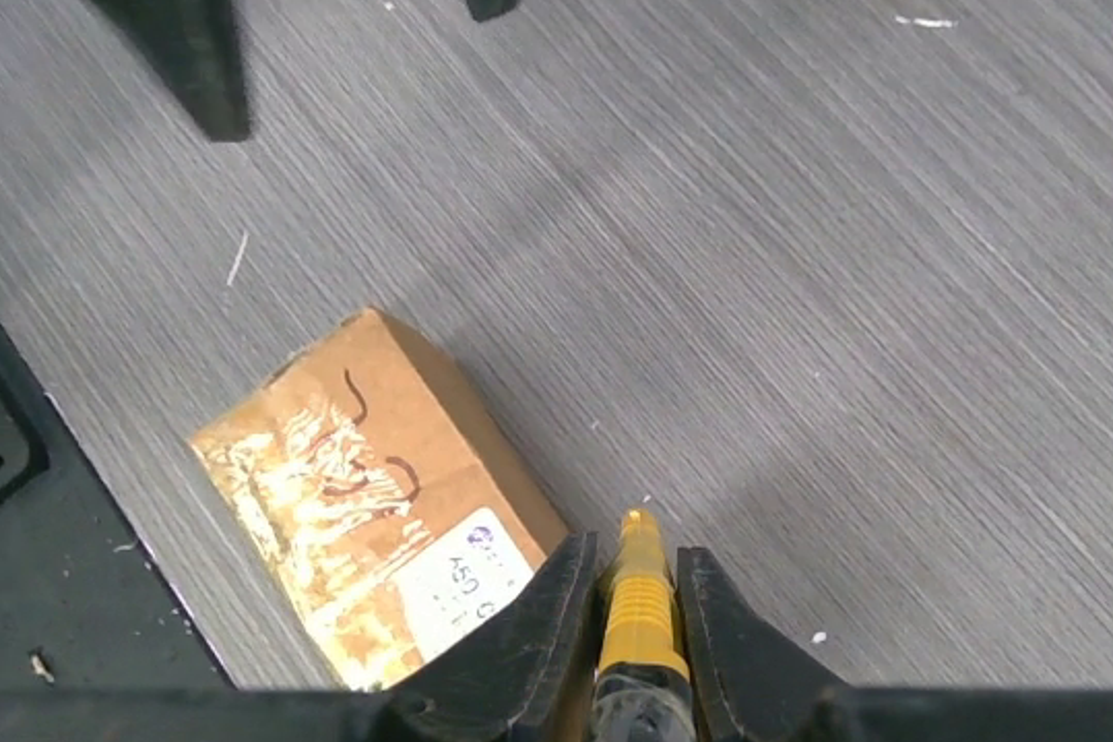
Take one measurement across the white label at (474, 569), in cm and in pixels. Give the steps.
Real span ≈ 3.9 cm
Edges: (408, 620), (513, 540)
Span in pixels = √((513 - 408)² + (620 - 540)²) = 132 px
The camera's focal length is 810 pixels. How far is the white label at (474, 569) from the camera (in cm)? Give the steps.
Depth = focal length · real span / span in pixels = 810 · 3.9 / 132 = 23.9 cm
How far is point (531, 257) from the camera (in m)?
0.32
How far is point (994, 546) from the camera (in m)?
0.29
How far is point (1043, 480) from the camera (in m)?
0.29
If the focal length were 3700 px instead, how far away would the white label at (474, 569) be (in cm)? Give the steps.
Depth = focal length · real span / span in pixels = 3700 · 3.9 / 132 = 109.3 cm
